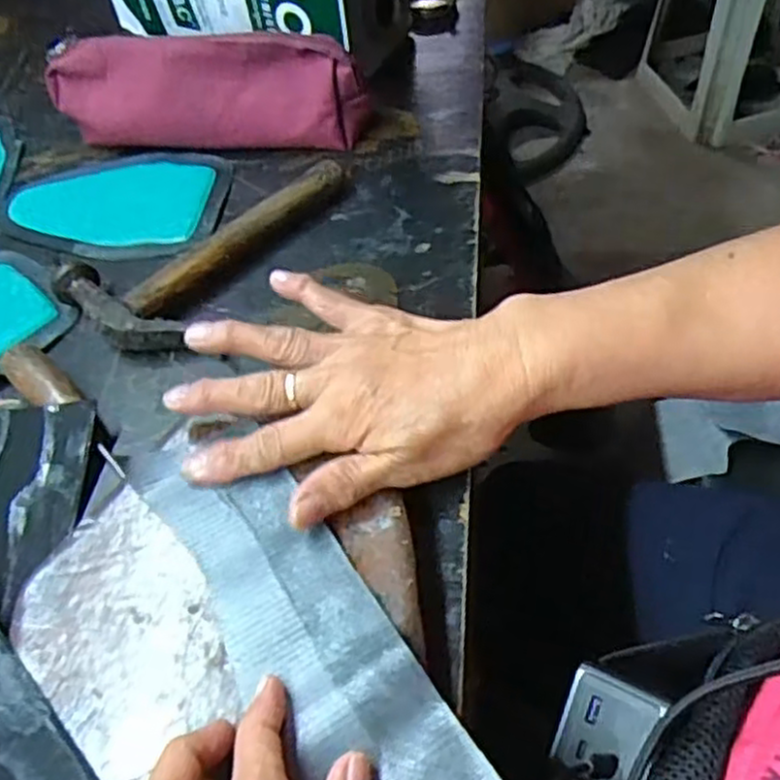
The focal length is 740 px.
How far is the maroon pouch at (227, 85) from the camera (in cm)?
53.3
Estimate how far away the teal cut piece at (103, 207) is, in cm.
52.8
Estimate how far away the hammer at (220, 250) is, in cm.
47.8
